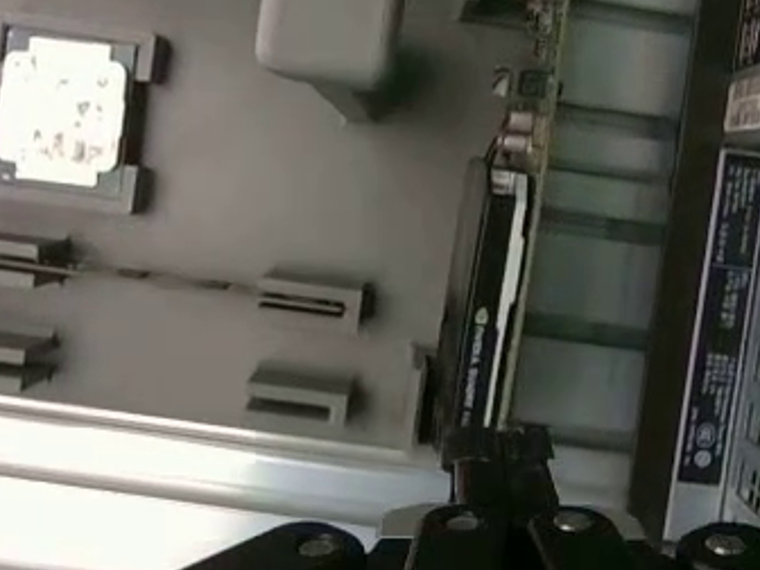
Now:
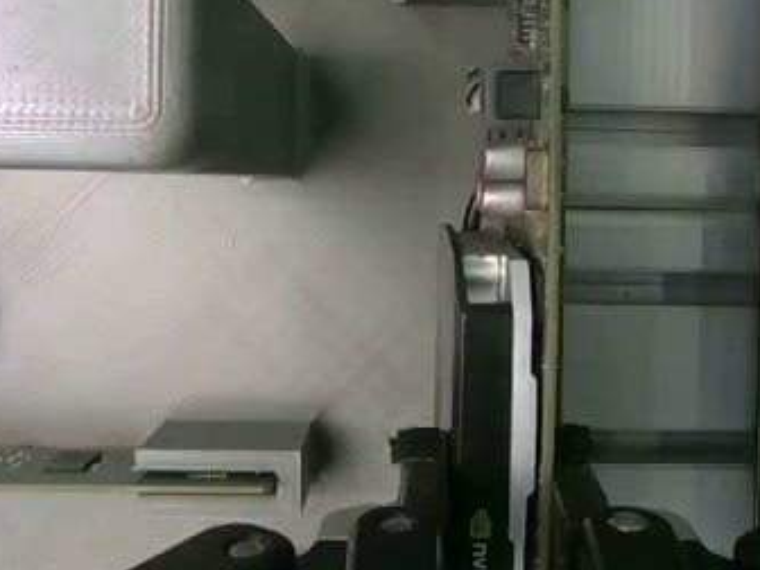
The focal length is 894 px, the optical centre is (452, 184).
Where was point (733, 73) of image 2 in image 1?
[665, 91]
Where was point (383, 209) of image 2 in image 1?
[428, 151]
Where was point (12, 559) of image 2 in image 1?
[158, 350]
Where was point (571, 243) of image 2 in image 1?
[550, 191]
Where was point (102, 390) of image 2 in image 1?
[231, 246]
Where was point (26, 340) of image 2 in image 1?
[186, 207]
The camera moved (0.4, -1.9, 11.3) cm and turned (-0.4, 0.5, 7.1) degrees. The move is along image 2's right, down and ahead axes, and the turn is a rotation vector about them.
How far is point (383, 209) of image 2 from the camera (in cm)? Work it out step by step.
In image 1: (428, 151)
Lens distortion: small
Corrected for the turn = (428, 151) rotated by (0.4, -0.5, -7.1) degrees = (416, 148)
Shift in y = 148 − 209 = -61 px
Pixels from centre = 148 − 184 = -36 px
Depth = (focal length × move down − pixels from centre × move ahead) ÷ shift = (894 × (-1.9) − (-36) × 11.3) ÷ (-61) = (-1698.6 − (-406.8)) ÷ (-61) = -1291.8 ÷ (-61) = 21.2 cm
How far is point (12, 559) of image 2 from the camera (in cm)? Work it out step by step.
In image 1: (158, 350)
Lens distortion: small
Corrected for the turn = (158, 350) rotated by (0.4, -0.5, -7.1) degrees = (172, 380)
Shift in y = 380 − 559 = -179 px
Pixels from centre = 380 − 184 = 196 px
Depth = (focal length × move down − pixels from centre × move ahead) ÷ shift = (894 × (-1.9) − 196 × 11.3) ÷ (-179) = (-1698.6 − 2214.8) ÷ (-179) = -3913.4 ÷ (-179) = 21.9 cm
